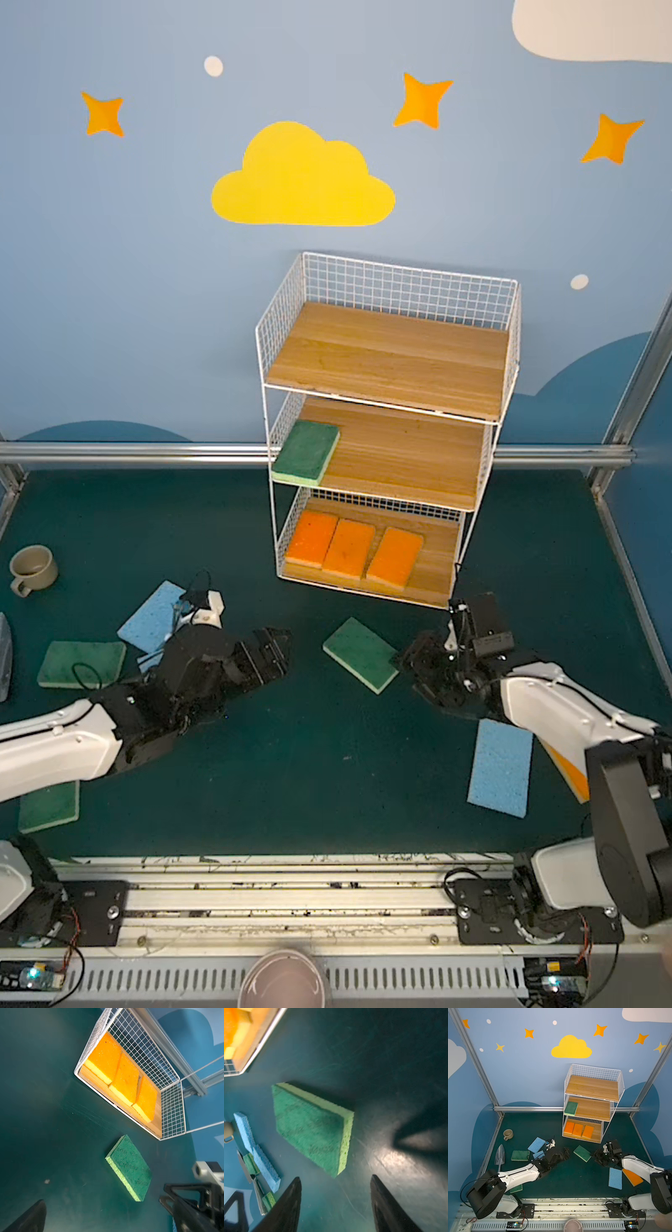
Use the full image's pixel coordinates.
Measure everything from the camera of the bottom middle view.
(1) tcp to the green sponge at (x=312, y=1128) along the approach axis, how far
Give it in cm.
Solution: About 4.9 centimeters.
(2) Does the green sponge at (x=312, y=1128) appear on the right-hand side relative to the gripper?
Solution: Nope.
